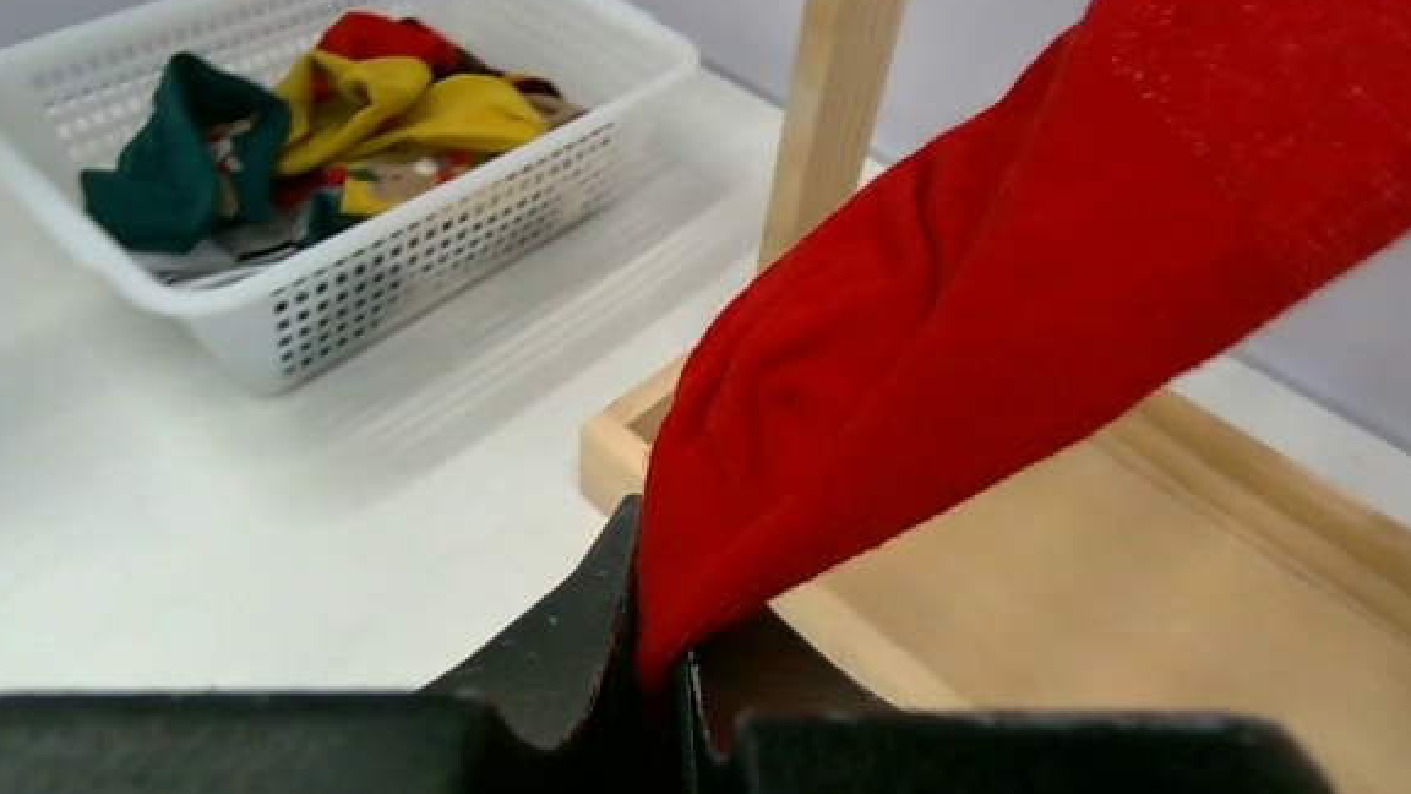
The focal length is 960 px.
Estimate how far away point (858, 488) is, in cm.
9.0
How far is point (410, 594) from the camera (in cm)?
42.7
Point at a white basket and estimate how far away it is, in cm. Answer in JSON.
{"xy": [47, 109], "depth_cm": 53.2}
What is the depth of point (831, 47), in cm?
35.1
